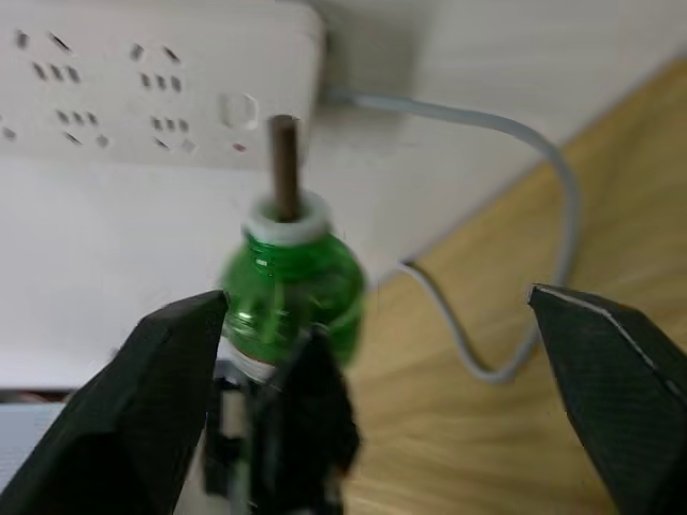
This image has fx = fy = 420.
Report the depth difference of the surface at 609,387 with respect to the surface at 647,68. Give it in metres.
-0.146

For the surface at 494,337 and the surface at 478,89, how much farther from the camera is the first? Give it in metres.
0.082

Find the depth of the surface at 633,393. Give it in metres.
0.067

